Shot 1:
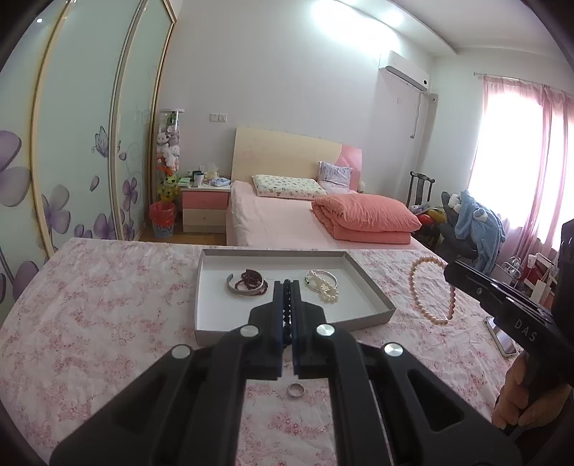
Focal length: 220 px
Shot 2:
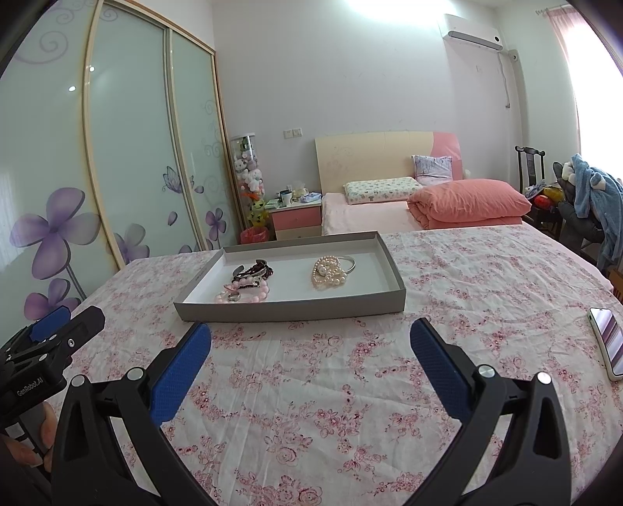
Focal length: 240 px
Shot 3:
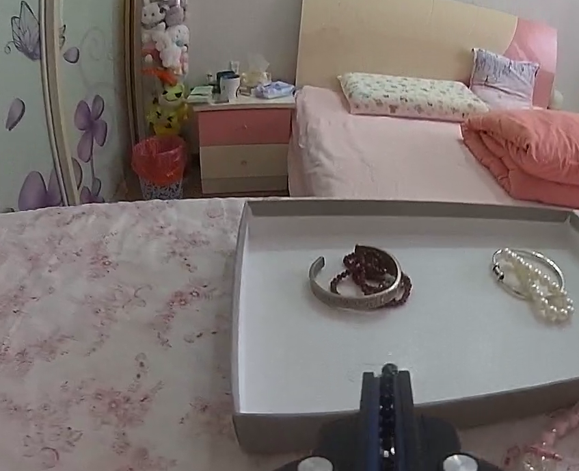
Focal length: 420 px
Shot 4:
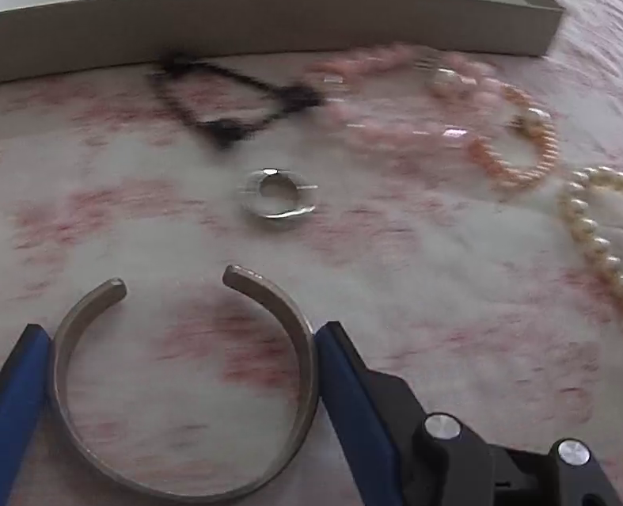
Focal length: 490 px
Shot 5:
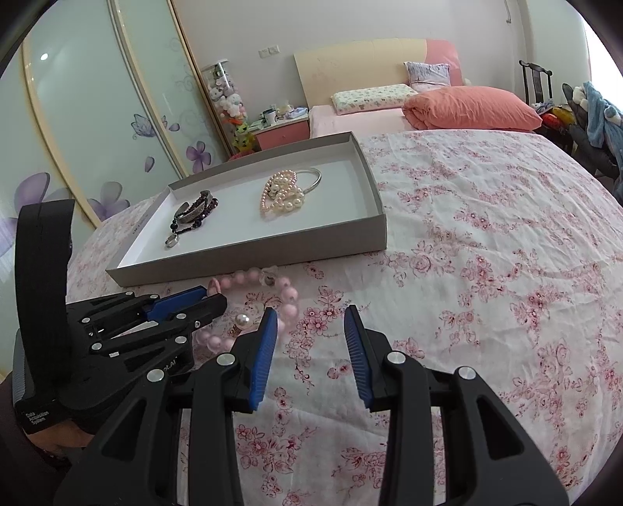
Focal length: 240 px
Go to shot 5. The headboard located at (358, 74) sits 159 cm from the camera.
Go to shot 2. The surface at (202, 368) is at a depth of 24 cm.
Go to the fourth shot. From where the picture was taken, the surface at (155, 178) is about 15 cm away.
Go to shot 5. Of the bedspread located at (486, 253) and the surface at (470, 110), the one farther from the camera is the surface at (470, 110).
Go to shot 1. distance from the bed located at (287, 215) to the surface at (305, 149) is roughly 101 cm
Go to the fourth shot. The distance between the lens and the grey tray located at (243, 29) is 18 cm.
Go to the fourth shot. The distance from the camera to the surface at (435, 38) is 22 cm.
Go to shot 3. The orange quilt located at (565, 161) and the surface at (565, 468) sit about 115 cm from each other.
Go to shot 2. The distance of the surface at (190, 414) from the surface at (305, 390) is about 12 cm.
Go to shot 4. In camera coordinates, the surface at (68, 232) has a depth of 13 cm.
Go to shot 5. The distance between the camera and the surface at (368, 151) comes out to 32 cm.
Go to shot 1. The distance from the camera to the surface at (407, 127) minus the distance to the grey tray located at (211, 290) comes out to 212 cm.
